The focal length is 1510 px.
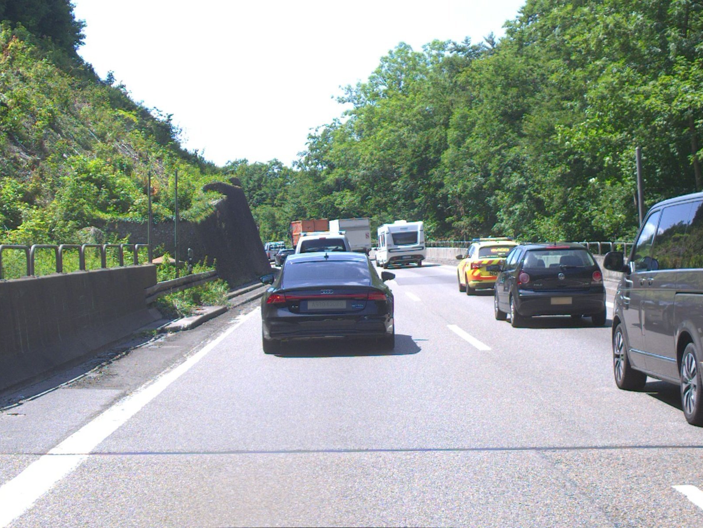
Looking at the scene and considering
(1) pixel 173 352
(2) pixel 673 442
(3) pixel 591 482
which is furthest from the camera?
(1) pixel 173 352

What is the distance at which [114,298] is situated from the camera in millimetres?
23673

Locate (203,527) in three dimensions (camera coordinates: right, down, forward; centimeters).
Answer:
(-81, 144, 827)

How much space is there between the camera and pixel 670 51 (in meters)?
44.4

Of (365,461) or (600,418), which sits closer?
(365,461)

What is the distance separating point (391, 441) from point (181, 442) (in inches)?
64.7

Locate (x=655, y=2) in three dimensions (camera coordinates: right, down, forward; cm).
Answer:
(897, -764, 4450)

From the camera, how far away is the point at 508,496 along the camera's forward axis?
924 cm

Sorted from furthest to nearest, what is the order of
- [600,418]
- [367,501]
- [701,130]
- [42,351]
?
[701,130]
[42,351]
[600,418]
[367,501]

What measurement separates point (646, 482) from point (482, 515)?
1.64 m

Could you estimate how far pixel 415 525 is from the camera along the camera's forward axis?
326 inches

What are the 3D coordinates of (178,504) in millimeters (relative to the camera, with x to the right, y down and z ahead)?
(-1027, 1420, 8930)

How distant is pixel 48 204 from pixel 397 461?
35455 mm

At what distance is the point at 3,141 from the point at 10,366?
1290 inches

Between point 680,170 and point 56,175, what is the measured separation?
2123cm

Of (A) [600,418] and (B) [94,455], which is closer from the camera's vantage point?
(B) [94,455]

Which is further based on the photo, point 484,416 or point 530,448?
point 484,416

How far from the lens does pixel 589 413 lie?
13558 mm

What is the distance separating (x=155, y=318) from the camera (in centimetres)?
2723

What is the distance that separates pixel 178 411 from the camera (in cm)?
1414

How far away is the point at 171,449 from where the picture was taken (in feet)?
37.6

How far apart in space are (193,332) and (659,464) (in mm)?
17333

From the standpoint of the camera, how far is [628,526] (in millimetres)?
8208
